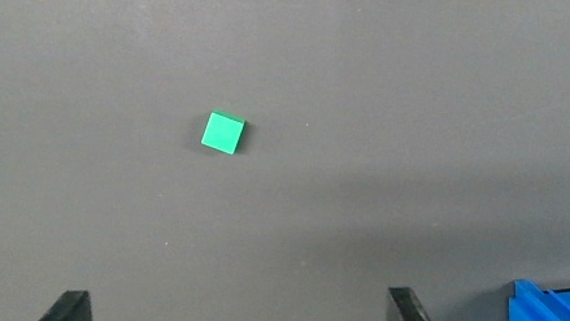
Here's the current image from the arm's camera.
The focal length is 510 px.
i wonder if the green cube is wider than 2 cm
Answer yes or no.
yes

